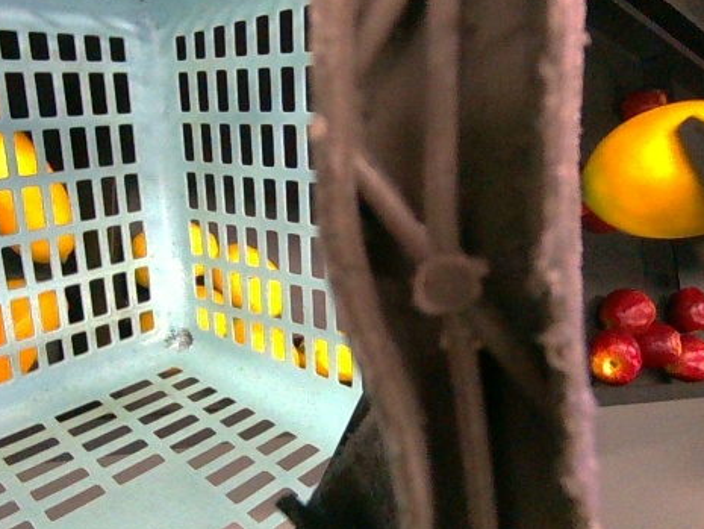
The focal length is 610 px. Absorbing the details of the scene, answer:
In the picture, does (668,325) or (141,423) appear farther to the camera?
(668,325)

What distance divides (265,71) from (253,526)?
0.217 meters

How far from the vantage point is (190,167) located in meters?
0.348

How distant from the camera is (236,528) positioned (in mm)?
253

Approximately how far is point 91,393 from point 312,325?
0.133 metres

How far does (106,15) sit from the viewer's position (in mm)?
309

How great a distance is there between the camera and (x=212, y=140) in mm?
334

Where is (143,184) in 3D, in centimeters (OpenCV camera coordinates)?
(-12.3, -4.7, 35.6)

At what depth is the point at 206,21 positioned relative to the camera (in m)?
0.309

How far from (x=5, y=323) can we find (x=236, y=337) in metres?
0.125

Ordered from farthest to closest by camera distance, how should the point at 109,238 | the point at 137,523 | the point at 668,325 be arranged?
1. the point at 668,325
2. the point at 109,238
3. the point at 137,523

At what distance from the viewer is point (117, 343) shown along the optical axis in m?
0.360

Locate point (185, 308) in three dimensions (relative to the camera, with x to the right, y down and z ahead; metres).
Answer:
(-0.106, 0.028, 0.385)

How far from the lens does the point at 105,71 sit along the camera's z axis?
328 mm

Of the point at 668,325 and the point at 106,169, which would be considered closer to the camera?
the point at 106,169

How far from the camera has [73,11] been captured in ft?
0.971

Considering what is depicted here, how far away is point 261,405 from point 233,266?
0.080 m
